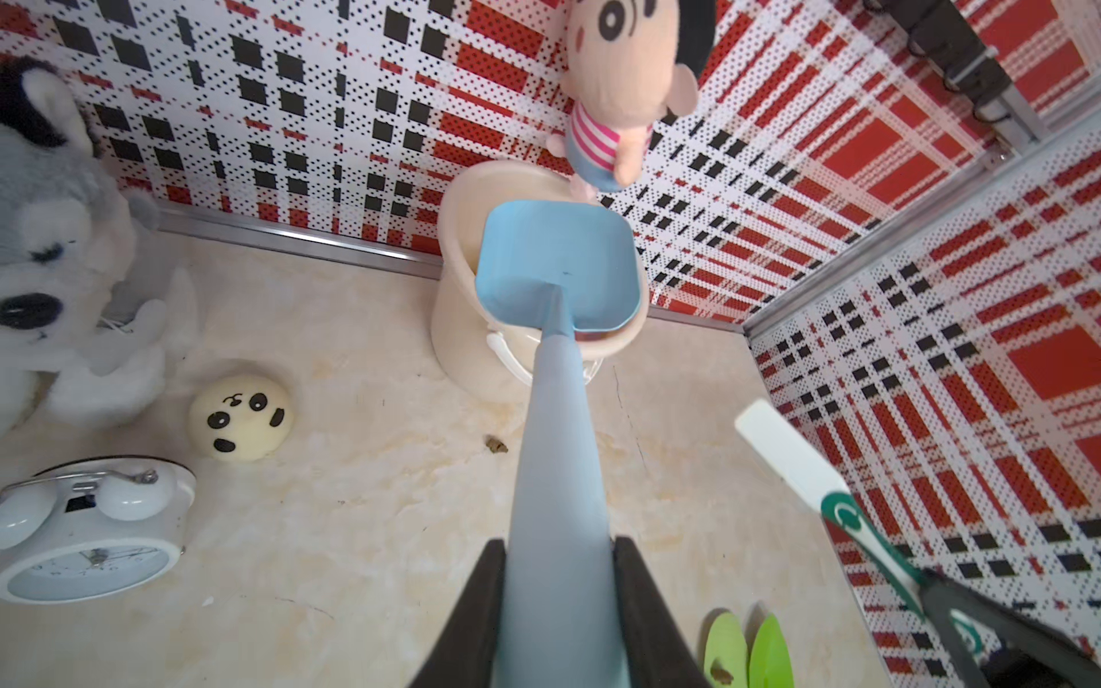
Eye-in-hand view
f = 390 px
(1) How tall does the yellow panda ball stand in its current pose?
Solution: 4.6 cm
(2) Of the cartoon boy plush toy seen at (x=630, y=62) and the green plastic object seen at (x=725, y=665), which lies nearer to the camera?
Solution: the cartoon boy plush toy
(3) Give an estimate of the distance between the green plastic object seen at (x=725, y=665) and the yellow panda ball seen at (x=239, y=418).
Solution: 54.3 cm
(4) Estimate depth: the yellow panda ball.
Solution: 30.8 cm
